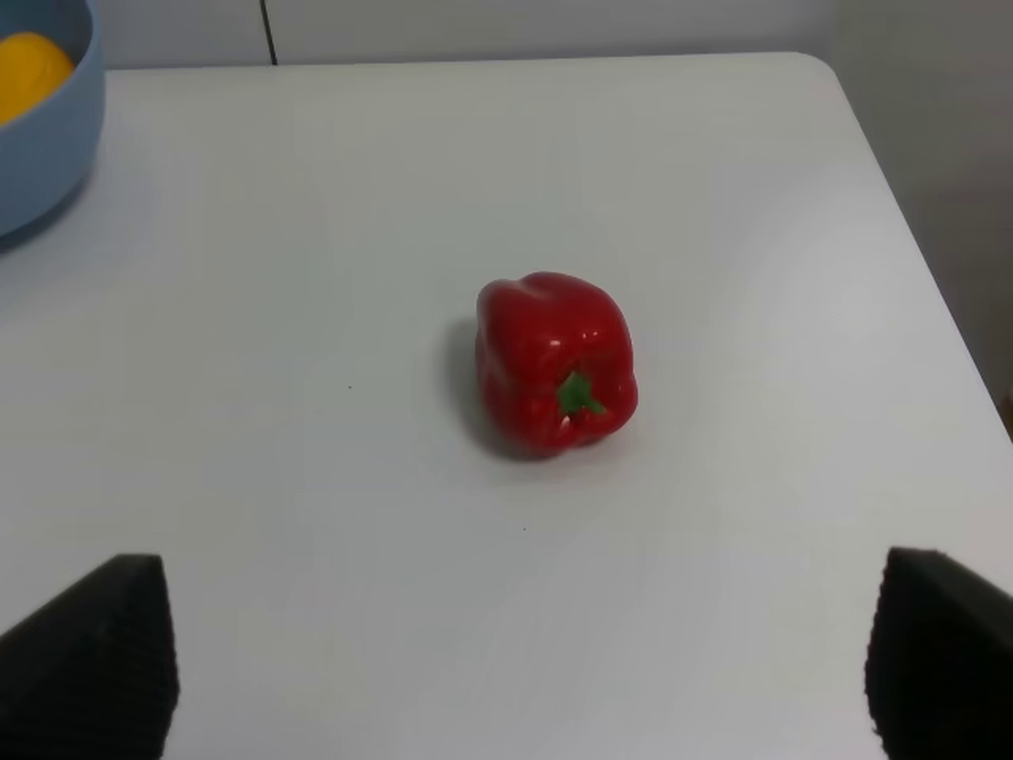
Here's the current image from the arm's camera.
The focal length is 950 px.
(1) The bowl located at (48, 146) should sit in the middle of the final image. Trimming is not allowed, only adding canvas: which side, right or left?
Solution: left
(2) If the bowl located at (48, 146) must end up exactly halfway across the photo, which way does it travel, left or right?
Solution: right
